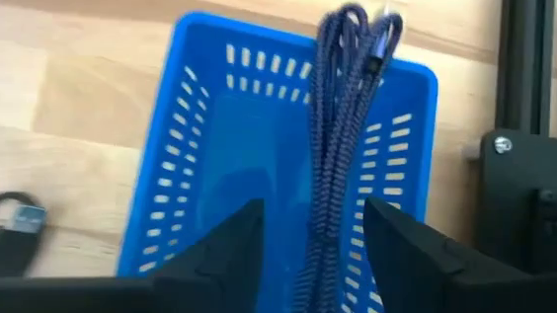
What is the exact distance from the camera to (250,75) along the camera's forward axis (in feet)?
0.532

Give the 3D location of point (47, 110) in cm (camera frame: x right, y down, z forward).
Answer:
(-12.3, -2.5, 17.2)

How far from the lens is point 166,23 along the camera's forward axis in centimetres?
18.5

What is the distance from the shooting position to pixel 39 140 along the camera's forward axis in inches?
6.70

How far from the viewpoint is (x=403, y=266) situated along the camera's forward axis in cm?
7.8

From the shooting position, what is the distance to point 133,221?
11.6cm

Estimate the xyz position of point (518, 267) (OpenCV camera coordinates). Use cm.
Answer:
(12.4, 5.7, 16.0)

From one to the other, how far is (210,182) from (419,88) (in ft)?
0.376

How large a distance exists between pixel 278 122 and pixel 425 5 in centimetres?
12.9

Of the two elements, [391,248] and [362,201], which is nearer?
[391,248]

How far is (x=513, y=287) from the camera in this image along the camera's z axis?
0.046 meters

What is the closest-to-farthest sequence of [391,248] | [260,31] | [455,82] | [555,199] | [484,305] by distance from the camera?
[484,305] < [391,248] < [260,31] < [555,199] < [455,82]

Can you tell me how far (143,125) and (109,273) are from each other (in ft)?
0.260

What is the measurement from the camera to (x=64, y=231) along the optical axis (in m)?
0.167

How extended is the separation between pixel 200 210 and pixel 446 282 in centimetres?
13.4

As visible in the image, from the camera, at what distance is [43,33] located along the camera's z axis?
176mm

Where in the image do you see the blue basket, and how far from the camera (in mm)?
(200, 174), 174 mm

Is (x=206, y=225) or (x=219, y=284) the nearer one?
(x=219, y=284)

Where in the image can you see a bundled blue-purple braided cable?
[344, 124]
